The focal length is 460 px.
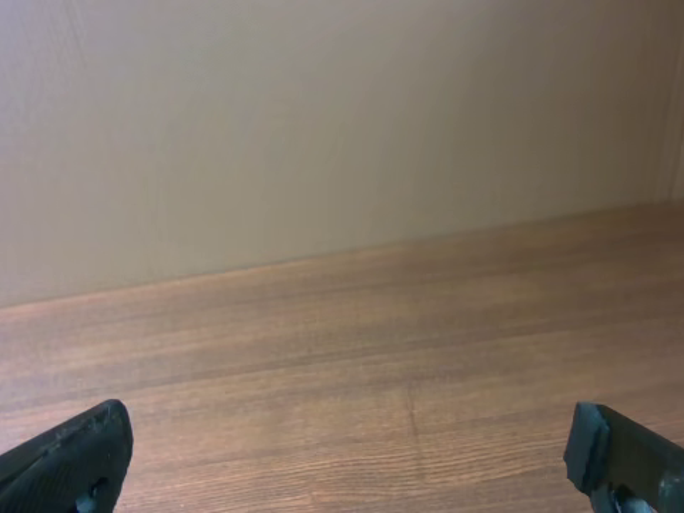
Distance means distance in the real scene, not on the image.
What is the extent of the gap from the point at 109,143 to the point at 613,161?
2.131 feet

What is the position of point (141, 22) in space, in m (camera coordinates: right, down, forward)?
(-0.217, -0.255, 0.505)

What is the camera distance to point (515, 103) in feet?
1.872

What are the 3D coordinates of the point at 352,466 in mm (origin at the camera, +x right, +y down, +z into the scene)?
(8, 142, 312)

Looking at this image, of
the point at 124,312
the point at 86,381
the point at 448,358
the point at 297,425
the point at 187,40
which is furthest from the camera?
the point at 124,312

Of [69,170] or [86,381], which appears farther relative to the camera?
[69,170]

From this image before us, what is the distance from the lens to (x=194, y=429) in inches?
14.44

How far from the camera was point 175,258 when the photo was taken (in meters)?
0.627

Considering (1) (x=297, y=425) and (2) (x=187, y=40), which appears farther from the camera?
(2) (x=187, y=40)

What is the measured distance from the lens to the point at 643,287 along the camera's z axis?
452mm

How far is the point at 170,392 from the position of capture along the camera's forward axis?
41.4 centimetres

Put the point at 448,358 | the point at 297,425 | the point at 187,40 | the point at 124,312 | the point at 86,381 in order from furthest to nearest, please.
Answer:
the point at 124,312
the point at 187,40
the point at 86,381
the point at 448,358
the point at 297,425

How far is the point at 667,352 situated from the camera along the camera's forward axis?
0.364 meters

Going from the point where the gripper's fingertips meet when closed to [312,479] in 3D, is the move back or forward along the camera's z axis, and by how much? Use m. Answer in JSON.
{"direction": "forward", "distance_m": 0.213}

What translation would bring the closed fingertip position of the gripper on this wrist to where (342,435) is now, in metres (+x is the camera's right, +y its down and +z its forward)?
(-0.002, 0.096, 0.244)

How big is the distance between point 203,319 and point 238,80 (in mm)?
278

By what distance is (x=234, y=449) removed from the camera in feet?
1.122

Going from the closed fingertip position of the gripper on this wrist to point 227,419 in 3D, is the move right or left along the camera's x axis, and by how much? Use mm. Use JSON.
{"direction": "left", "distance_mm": 94}

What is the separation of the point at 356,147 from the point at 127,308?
1.136 feet

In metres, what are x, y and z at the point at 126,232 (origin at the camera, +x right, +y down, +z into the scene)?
(-0.279, -0.031, 0.607)

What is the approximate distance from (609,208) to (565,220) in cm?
7.4

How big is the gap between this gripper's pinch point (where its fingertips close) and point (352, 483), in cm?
23.5

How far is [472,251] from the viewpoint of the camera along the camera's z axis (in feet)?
1.904

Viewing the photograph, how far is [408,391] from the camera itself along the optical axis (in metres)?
0.370

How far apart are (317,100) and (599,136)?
1.225 feet

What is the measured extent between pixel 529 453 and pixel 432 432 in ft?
0.215

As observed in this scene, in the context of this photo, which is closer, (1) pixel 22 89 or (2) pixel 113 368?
(2) pixel 113 368
